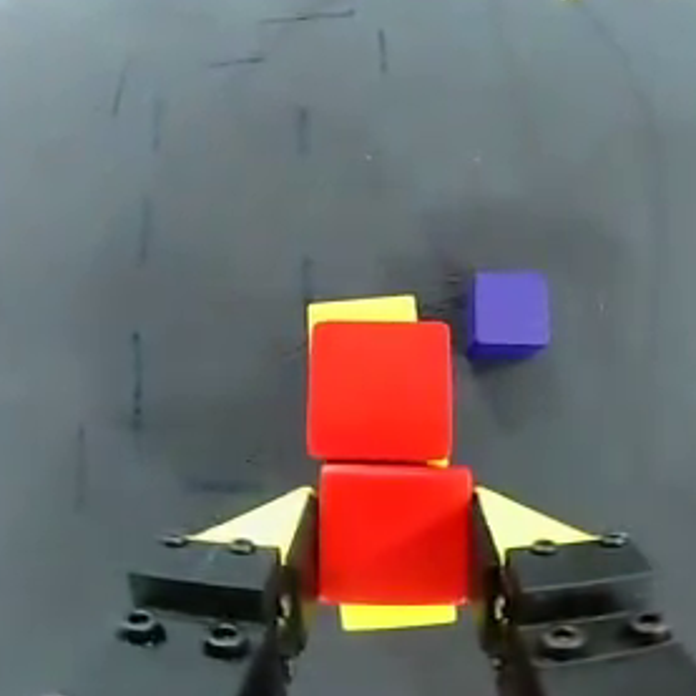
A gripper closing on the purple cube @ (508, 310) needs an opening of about 3.2 cm.
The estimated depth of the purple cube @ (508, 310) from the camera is 21.0 cm.
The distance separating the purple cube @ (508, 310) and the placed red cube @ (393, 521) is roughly 12.8 cm.
